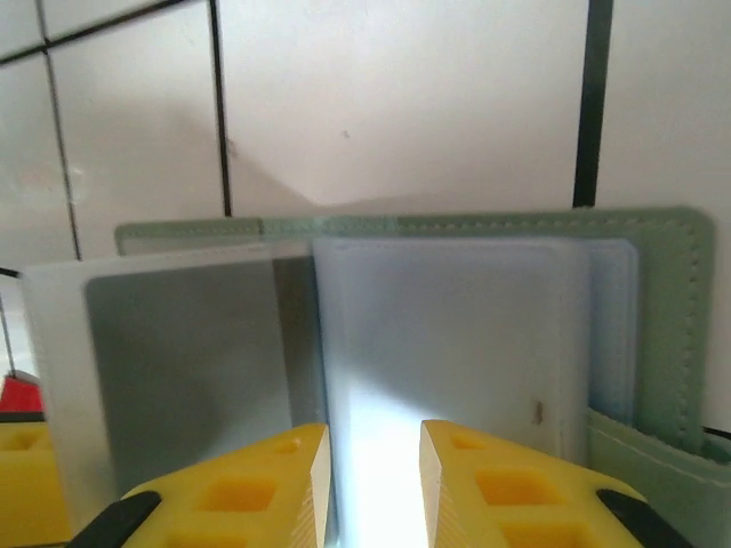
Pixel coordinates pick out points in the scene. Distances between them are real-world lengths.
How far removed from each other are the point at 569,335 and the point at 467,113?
0.049 m

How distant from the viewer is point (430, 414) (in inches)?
3.90

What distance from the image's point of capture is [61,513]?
0.107 metres

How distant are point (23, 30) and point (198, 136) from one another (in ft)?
0.379

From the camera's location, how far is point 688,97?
7.4 centimetres

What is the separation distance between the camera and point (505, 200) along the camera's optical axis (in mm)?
93

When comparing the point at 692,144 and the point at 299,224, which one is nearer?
the point at 692,144

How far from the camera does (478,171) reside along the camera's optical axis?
0.310ft

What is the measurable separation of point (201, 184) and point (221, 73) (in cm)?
3.4

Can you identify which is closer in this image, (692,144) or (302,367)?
(692,144)

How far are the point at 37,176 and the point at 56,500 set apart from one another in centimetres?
15.7

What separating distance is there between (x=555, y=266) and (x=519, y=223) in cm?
1.6

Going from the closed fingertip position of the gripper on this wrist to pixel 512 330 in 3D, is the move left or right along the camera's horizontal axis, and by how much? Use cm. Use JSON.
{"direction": "right", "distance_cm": 2.6}

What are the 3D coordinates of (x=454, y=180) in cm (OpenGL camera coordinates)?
(1.9, 2.1, -9.8)

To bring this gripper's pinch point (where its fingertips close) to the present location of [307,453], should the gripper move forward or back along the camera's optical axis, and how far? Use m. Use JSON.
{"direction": "back", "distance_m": 0.018}

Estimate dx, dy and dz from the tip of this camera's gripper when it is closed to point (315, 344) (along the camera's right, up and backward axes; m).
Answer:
(-0.015, 0.018, -0.022)

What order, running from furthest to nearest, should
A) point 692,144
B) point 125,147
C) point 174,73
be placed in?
point 125,147
point 174,73
point 692,144

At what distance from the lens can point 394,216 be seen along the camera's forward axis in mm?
107

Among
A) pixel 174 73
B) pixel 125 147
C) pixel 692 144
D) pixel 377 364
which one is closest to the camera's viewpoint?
pixel 692 144

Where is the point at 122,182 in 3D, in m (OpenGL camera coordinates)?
(-0.090, 0.036, -0.166)

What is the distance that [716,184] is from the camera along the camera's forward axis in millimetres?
74

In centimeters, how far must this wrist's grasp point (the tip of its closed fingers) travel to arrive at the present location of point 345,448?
2.5

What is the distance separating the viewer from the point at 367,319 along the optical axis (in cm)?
10.5

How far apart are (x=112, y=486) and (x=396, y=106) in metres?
0.095

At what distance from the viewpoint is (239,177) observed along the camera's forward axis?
0.436 ft

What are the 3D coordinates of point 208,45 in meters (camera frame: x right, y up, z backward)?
(-0.045, 0.068, -0.130)

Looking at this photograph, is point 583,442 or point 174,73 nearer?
point 583,442
